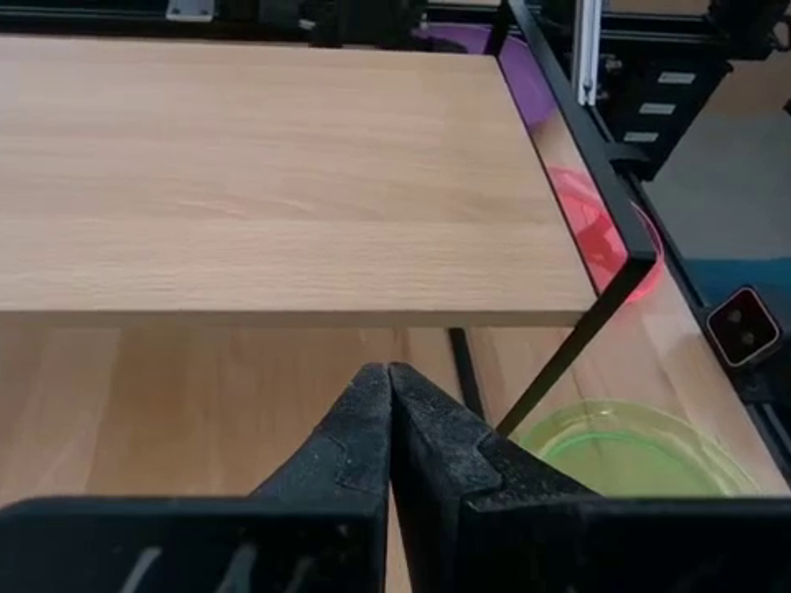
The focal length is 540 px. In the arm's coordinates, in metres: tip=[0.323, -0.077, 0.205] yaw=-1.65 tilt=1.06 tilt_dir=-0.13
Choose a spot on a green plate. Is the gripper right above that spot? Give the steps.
Green plate: at (628, 450)
Going straight down, the gripper lands at: (355, 510)
Offset right in the picture ≈ 0.190 m
Offset up in the picture ≈ 0.090 m
Picture right, in the arm's axes = (cos(yaw), sin(yaw)) = (cos(-1.65), sin(-1.65)) = (-0.079, -0.997)
Picture up, in the arm's axes = (-sin(yaw), cos(yaw)) = (0.997, -0.079)
Move = offset right × picture right + offset up × picture up = 0.190 × (-0.079, -0.997) + 0.090 × (0.997, -0.079) = (0.075, -0.197) m
Target = tip + move = (0.323, -0.077) + (0.075, -0.197) = (0.398, -0.274) m
Distance to move = √(0.075² + (-0.197)²) = 0.211 m
Lined up (within 0.02 m)? 0.211 ≥ 0.02, so no
